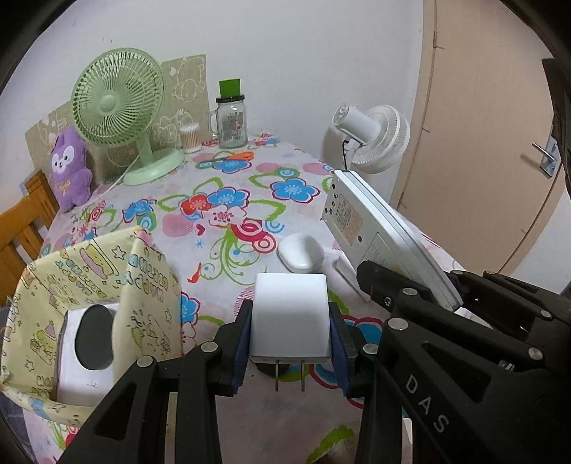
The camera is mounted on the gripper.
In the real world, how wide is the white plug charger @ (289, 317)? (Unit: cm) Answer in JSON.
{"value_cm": 3.8}
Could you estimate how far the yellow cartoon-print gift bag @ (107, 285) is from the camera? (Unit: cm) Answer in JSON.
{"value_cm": 16.7}
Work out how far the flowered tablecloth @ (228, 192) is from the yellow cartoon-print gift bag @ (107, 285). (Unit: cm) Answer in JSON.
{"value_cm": 24.8}
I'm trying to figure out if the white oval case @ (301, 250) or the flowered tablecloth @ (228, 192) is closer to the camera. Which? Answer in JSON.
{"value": "white oval case"}
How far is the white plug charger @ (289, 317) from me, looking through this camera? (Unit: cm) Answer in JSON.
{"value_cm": 10.1}
